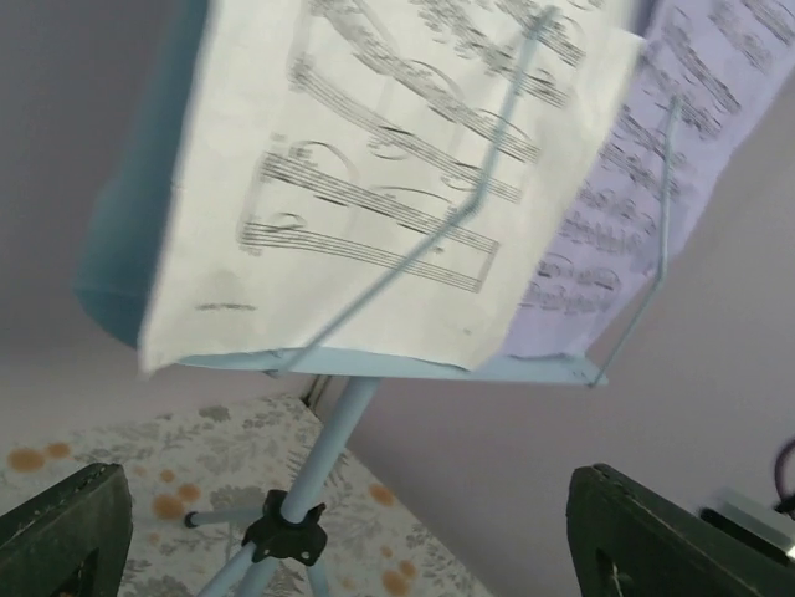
gripper move toward the stand leg located at (317, 572) ... 2.2 centimeters to the left, 29.4 centimeters down and 21.2 centimeters forward
distance, fingertips to the sheet located at (339, 127) ... 12.6 centimeters
